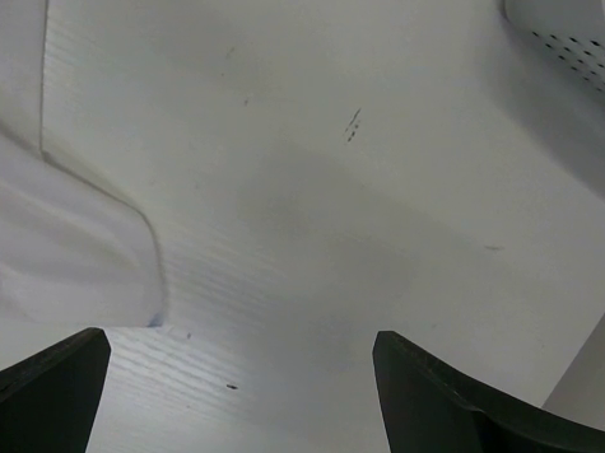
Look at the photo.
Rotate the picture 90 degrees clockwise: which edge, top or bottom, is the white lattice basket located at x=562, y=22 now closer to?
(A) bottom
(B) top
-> (A) bottom
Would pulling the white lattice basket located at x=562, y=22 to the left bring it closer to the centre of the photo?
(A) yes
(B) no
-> (A) yes
